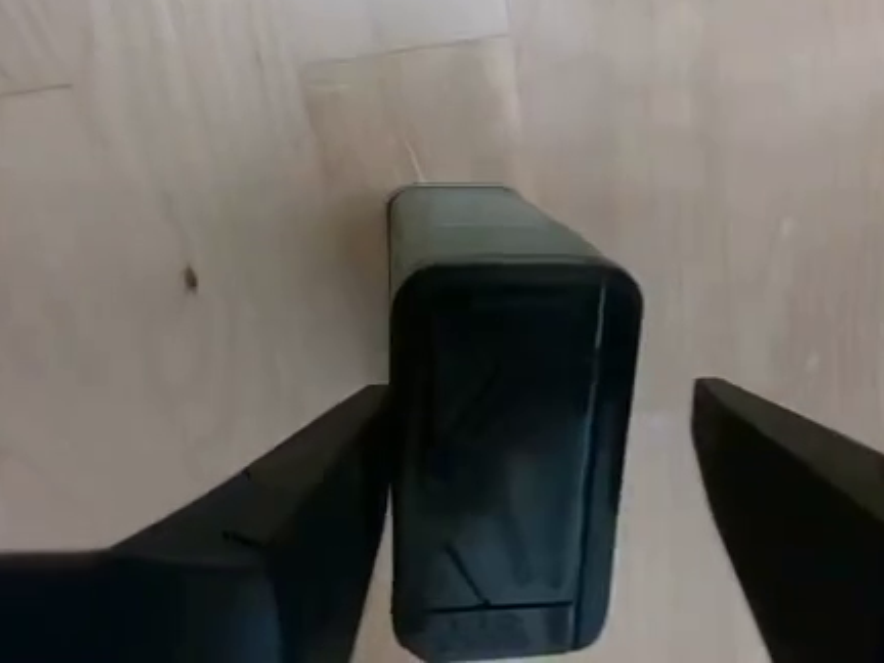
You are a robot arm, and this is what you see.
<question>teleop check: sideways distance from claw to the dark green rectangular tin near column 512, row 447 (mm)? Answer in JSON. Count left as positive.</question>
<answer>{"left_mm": 5}</answer>
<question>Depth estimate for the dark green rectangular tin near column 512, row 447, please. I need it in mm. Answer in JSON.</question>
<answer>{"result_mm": 84}</answer>
